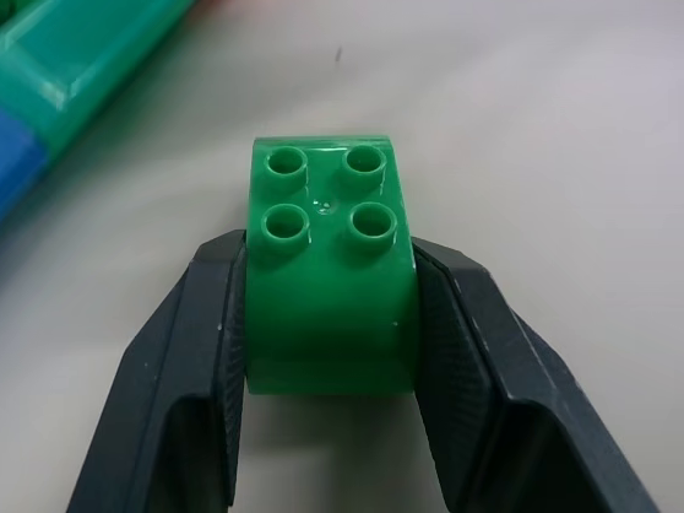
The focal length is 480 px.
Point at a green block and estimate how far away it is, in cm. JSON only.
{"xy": [331, 280], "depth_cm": 8.7}
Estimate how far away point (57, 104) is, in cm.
13.2
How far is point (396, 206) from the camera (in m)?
0.097
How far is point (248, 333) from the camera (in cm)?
8.6
